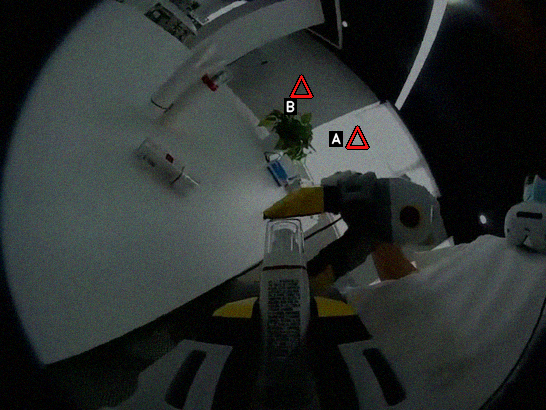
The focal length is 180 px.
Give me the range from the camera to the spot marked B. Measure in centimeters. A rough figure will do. ~234 centimetres
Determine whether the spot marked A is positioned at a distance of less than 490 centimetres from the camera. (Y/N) Y
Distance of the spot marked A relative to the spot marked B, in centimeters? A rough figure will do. ~121 centimetres
